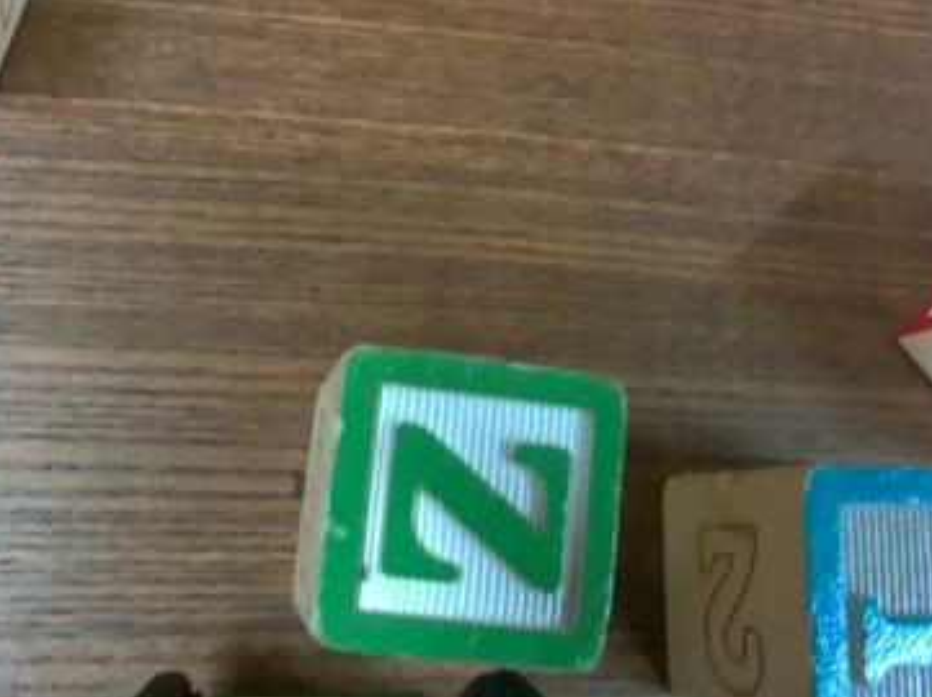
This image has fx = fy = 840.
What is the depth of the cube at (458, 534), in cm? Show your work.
Actual span ~ 3.0 cm
Edge pixels: (446, 658), (476, 360)
Span in the image = sqrt((476 - 446)**2 + (658 - 360)**2) = 300 px
Distance from the camera = focal length * actual span / span in the image = 840 * 3.0 / 300 = 8.4 cm
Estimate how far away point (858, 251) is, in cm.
12.8
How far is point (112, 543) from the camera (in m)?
0.112
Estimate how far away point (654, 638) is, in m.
0.118
